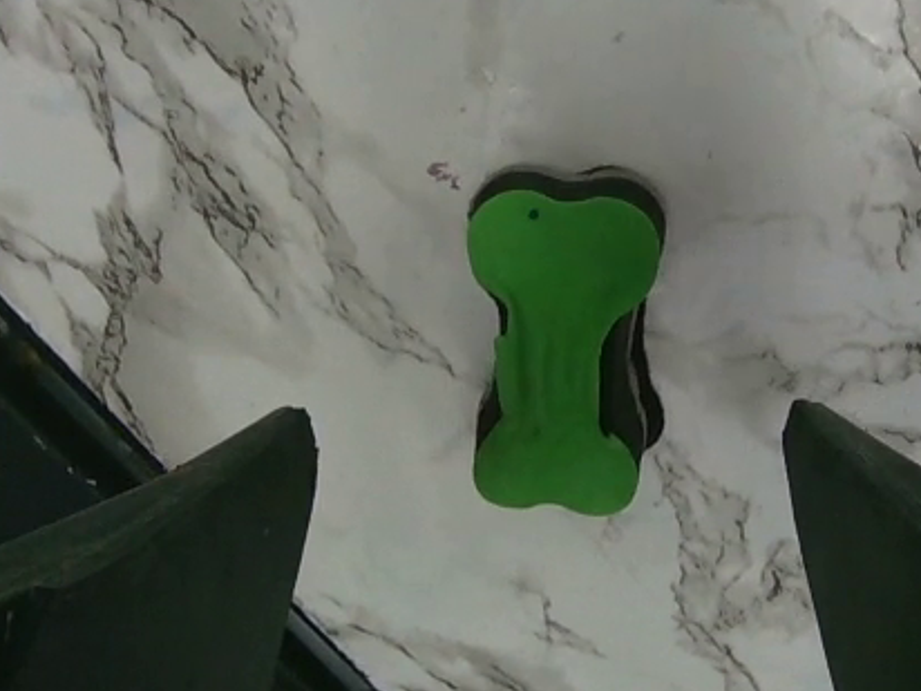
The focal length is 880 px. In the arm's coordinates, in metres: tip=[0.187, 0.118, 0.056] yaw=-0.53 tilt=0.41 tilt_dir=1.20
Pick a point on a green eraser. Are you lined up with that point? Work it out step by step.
Green eraser: pixel (566, 247)
Spot straight below the gripper: (562, 348)
Error right in the picture ≈ 0.000 m
Error up in the picture ≈ 0.021 m
Picture right, in the arm's axes = (cos(yaw), sin(yaw)) = (cos(-0.53), sin(-0.53)) = (0.863, -0.506)
Picture up, in the arm's axes = (-sin(yaw), cos(yaw)) = (0.506, 0.863)
Move = error right × picture right + error up × picture up = 0.000 × (0.863, -0.506) + 0.021 × (0.506, 0.863) = (0.011, 0.018) m
Target = tip + move = (0.187, 0.118) + (0.011, 0.018) = (0.198, 0.136) m
Length of the move = √(0.011² + 0.018²) = 0.021 m
Lined up (within 0.02 m)? 0.021 ≥ 0.02, so no
